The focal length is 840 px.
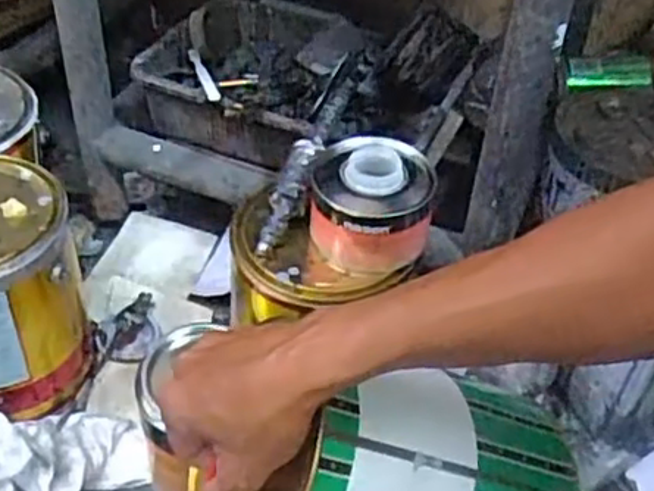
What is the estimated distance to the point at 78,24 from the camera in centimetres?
80.8

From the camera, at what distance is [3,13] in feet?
3.125

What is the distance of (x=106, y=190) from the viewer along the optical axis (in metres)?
0.944

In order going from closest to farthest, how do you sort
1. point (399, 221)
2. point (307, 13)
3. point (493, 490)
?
point (493, 490) < point (399, 221) < point (307, 13)

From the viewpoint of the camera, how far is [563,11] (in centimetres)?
60.1

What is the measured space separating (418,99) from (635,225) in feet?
1.453

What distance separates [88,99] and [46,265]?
25.0 centimetres

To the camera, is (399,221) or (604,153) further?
(604,153)

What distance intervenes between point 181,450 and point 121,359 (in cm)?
38.7

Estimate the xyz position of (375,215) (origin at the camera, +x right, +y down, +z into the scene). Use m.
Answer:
(0.037, -0.023, 0.645)

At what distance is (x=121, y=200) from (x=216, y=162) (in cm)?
15.6

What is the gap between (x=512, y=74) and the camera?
644 millimetres

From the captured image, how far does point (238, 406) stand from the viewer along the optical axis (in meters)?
0.447

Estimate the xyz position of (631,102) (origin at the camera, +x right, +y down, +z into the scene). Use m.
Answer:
(0.318, -0.151, 0.886)

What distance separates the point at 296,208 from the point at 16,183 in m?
0.254

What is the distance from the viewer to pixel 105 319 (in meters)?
0.886

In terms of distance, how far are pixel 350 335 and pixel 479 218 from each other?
0.339m

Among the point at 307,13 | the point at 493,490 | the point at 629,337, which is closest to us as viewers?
the point at 629,337

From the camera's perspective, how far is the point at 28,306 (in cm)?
79.6

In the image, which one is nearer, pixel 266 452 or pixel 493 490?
pixel 266 452

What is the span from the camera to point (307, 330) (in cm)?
44.3

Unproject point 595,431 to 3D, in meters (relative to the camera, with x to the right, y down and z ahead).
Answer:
(0.255, 0.176, 0.816)

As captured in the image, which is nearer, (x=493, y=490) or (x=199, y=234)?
(x=493, y=490)
